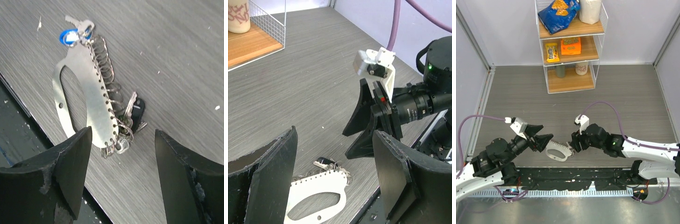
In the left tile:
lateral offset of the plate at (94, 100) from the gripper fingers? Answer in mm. left: 36 millimetres
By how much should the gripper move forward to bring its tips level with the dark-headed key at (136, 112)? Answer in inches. ~2.4 inches
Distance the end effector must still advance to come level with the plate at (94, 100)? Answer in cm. ~7.7 centimetres
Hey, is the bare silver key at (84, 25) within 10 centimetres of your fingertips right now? no
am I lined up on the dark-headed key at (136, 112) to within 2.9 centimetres no
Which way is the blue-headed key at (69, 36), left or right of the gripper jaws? left
